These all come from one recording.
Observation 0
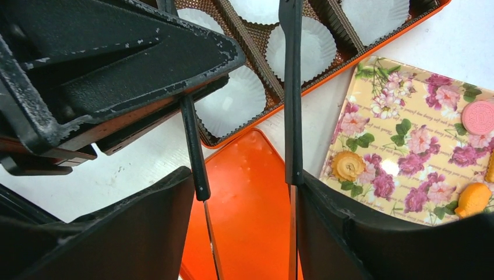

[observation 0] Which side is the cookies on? right
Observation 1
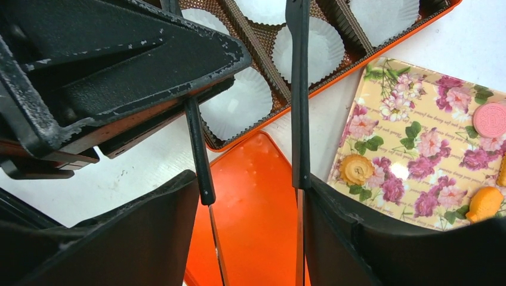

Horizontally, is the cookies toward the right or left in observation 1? right
